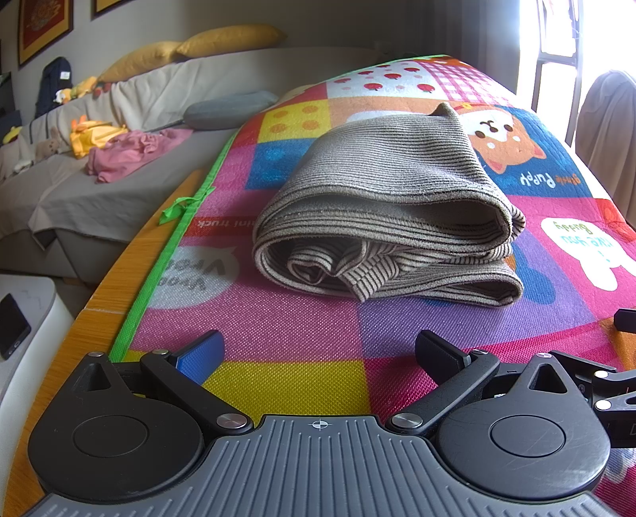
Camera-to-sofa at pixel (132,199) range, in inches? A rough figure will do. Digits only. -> 24
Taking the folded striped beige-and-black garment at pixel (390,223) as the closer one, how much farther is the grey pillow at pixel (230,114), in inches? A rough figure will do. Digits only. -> 25
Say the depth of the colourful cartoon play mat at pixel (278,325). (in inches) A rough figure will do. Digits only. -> 7
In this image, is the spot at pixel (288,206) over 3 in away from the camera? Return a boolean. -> true
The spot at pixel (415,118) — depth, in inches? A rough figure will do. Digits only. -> 8
